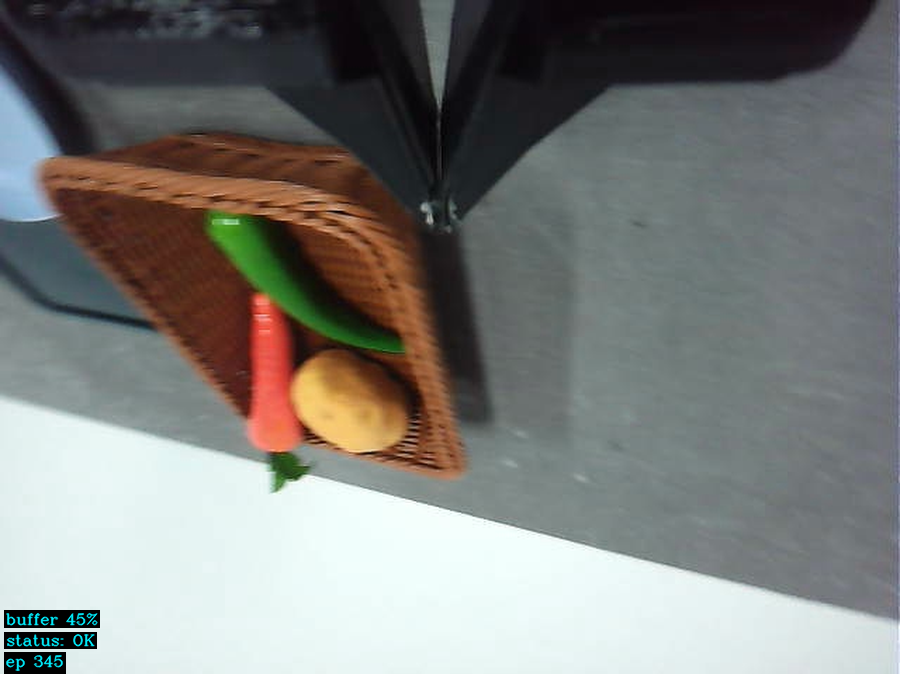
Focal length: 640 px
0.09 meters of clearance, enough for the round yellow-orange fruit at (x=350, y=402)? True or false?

true

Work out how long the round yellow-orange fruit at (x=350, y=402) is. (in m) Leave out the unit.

0.092

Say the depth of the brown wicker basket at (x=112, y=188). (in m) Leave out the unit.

0.288

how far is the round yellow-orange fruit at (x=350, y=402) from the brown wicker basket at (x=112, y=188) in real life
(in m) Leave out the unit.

0.202

